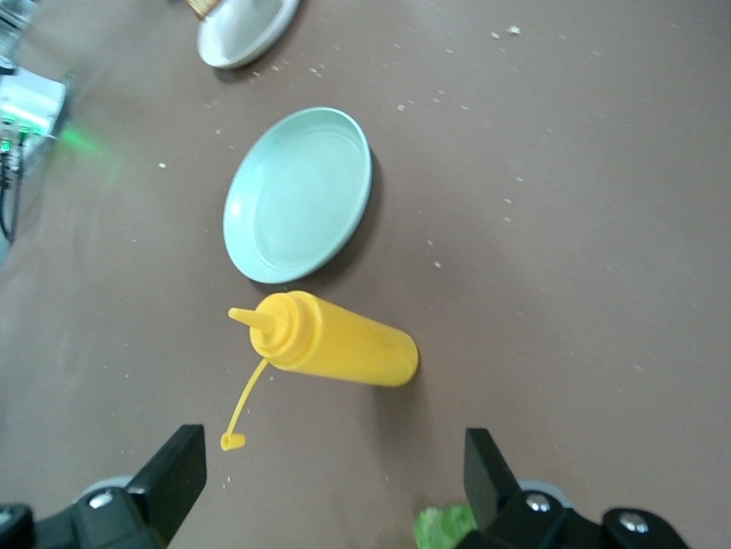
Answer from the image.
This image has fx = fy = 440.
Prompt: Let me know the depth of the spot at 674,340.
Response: 27.2 centimetres

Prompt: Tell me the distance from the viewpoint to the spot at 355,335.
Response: 28.1 centimetres

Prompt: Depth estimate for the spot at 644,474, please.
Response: 26.2 centimetres

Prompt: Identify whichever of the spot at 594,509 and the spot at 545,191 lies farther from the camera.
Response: the spot at 545,191

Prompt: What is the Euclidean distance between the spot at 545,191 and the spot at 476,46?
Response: 17.4 centimetres

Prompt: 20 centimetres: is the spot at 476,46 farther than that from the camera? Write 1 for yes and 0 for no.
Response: 1

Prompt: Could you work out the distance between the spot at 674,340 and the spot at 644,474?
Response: 8.3 centimetres

